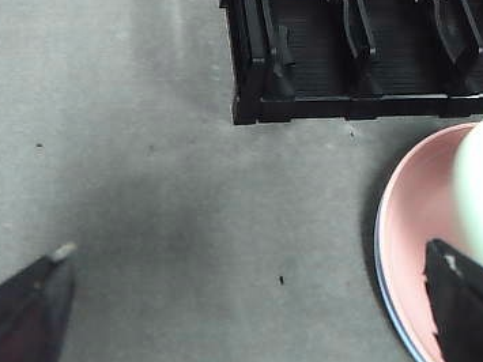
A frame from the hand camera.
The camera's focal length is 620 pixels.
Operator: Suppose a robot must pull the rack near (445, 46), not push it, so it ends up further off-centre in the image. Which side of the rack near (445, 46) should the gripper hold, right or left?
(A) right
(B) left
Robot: (A)
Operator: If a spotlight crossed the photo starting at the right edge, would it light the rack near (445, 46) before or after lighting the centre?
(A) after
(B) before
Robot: (B)
